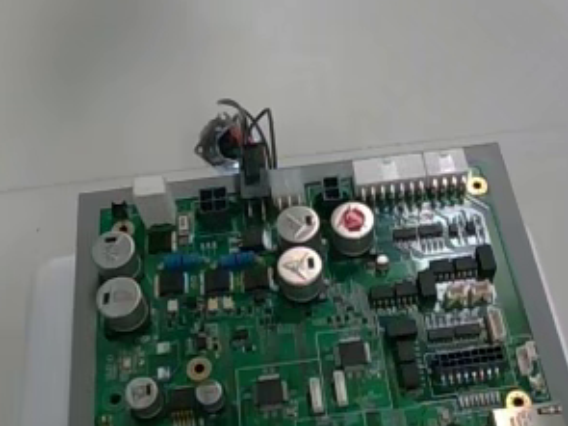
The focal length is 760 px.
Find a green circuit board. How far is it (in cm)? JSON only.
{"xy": [382, 376], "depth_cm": 28.9}
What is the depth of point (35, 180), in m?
0.528
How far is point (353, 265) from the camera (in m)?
0.314
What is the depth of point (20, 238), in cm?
50.2
